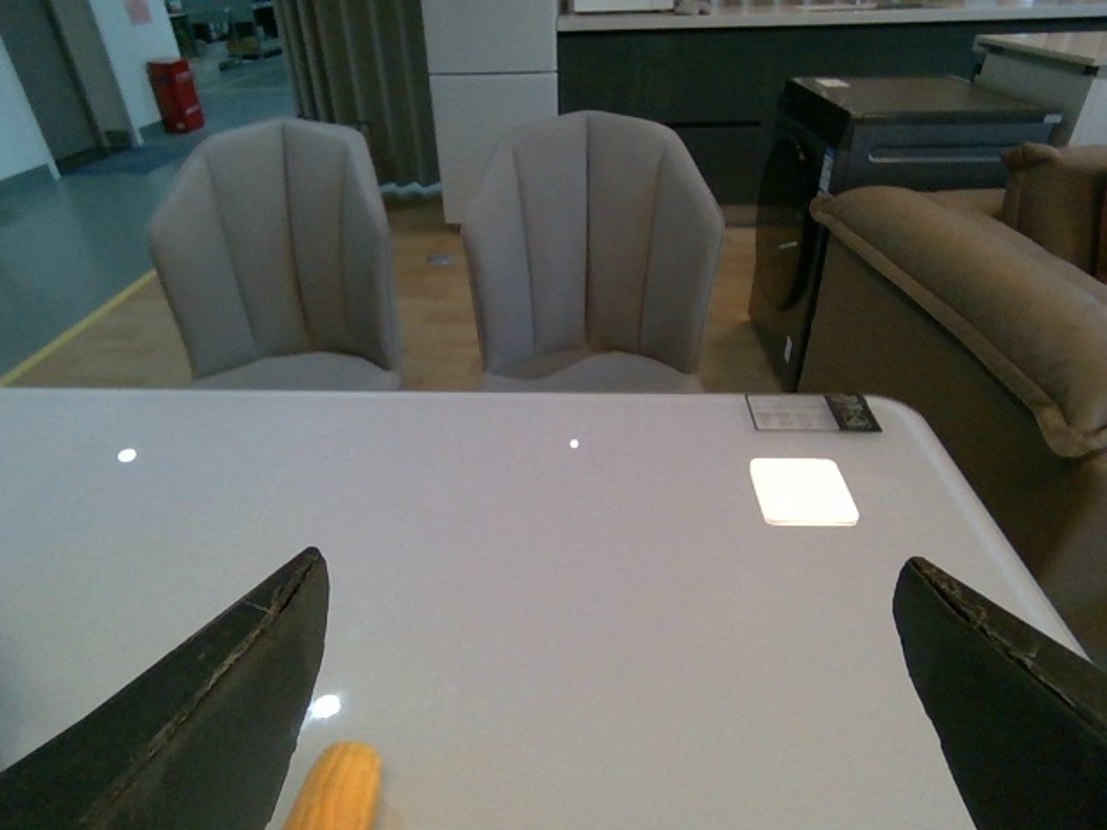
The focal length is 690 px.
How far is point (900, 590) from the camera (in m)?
0.101
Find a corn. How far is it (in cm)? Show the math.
Location: (336, 799)
Opposite edges: (303, 785), (379, 785)
Apparent span = 379 - 303 = 76 px
Real span: about 4.2 cm
Depth = focal length * real span / apparent span = 690 * 4.2 / 76 = 38.1 cm
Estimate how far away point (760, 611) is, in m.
0.554
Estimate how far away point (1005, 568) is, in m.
0.595
